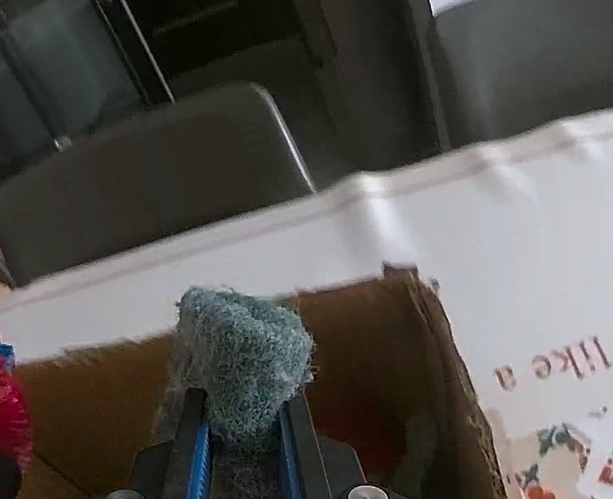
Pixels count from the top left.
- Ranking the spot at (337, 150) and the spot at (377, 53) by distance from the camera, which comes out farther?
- The spot at (337, 150)
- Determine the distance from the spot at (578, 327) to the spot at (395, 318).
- Roughly 0.19 metres
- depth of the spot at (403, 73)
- Roughly 1.47 metres
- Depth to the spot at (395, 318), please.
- Roughly 0.19 metres
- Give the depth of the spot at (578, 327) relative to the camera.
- Roughly 0.31 metres
